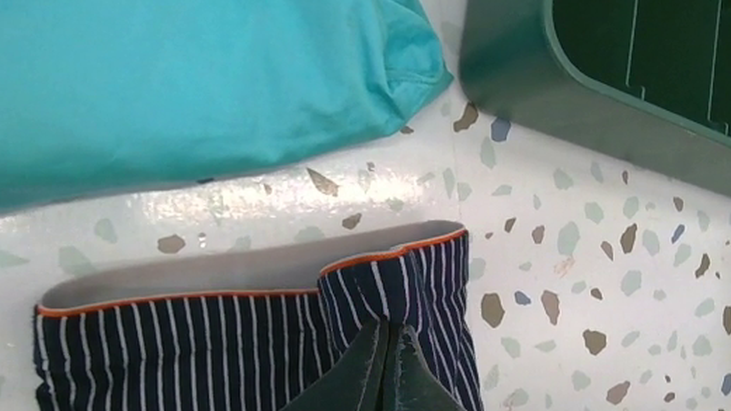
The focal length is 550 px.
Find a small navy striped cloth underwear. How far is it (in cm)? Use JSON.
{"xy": [145, 354], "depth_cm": 21.3}
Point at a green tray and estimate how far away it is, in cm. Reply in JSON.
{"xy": [627, 34], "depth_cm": 25.4}
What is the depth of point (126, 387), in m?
0.211
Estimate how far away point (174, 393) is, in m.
0.217
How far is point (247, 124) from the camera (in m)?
0.213
